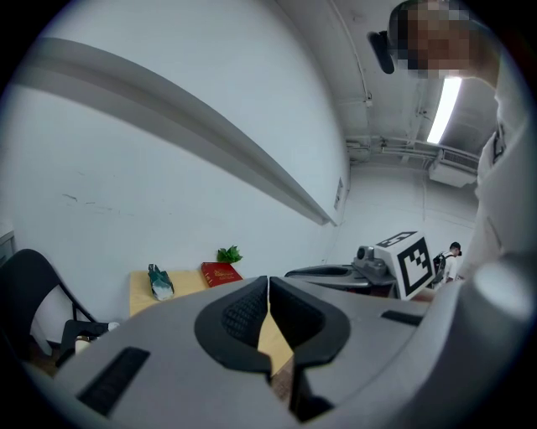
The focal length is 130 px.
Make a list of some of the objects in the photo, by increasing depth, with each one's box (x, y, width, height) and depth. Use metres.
red book: [201, 262, 41, 25]; 0.603 m
green potted plant: [216, 246, 26, 18]; 0.782 m

